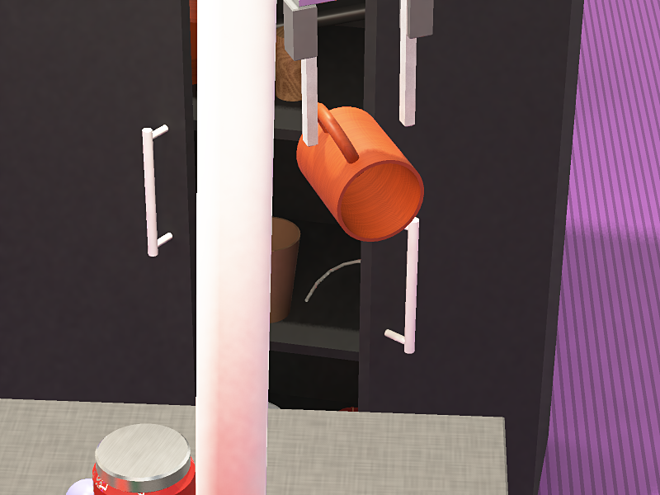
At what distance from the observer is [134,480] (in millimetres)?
1430

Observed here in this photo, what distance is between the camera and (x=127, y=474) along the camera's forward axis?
143.4 cm

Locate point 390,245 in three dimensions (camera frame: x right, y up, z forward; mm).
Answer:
(62, 2, 1913)

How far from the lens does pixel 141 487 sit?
1.43 metres

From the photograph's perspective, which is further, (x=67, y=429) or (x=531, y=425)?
(x=531, y=425)

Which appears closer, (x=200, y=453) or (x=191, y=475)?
(x=200, y=453)

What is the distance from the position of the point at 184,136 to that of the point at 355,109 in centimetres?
63.6

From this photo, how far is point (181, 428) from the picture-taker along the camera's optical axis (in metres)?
1.69

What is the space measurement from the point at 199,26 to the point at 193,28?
1484mm

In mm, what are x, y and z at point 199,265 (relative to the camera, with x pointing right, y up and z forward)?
(-72, -10, 1025)

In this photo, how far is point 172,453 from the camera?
57.40 inches

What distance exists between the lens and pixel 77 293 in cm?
228.2

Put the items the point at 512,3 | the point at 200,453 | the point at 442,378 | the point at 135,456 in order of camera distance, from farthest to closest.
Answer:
1. the point at 442,378
2. the point at 512,3
3. the point at 135,456
4. the point at 200,453

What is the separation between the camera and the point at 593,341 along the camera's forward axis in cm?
293.9

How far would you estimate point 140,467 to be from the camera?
144.2 centimetres

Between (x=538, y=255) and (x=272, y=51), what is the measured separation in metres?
1.24

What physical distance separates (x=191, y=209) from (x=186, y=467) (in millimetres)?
688
